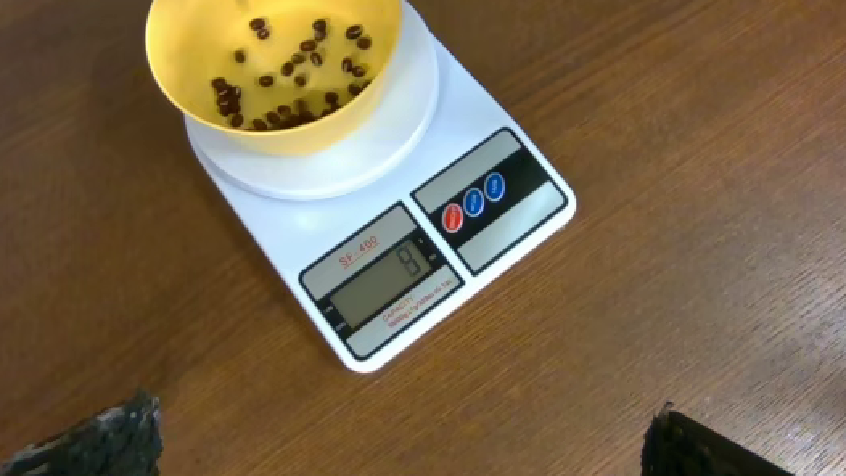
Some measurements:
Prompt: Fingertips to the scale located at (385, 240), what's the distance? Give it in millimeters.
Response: 184

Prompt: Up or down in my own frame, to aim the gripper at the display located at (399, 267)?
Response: down

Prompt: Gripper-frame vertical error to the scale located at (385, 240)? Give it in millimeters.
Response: down 44

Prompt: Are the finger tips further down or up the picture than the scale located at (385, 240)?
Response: down

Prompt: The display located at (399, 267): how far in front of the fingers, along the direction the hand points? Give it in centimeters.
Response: 17.0

